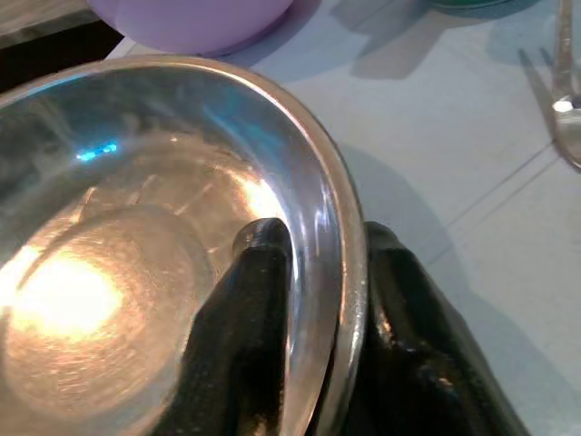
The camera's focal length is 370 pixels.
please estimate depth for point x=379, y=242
Around 3.2 in.

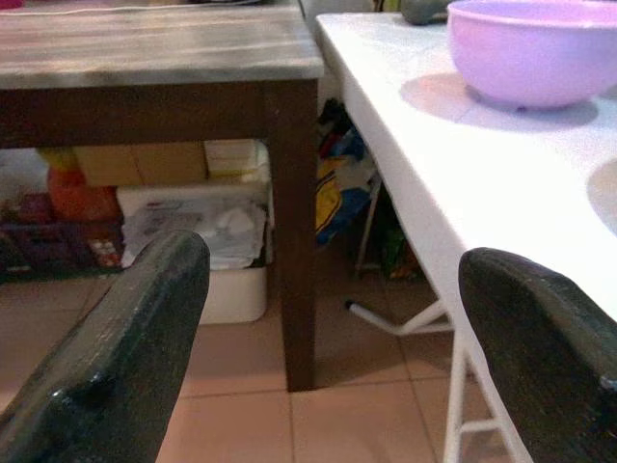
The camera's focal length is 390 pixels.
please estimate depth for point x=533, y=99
Around 10.9 in.

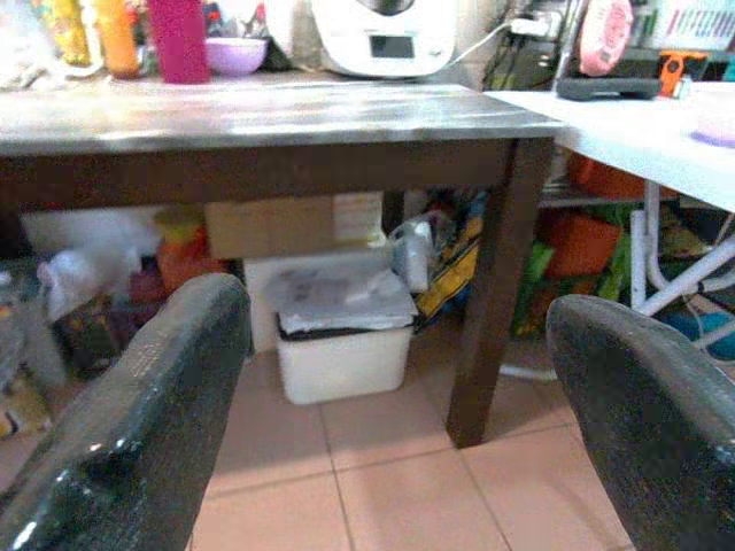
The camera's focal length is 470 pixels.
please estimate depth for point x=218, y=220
Around 41.3 in.

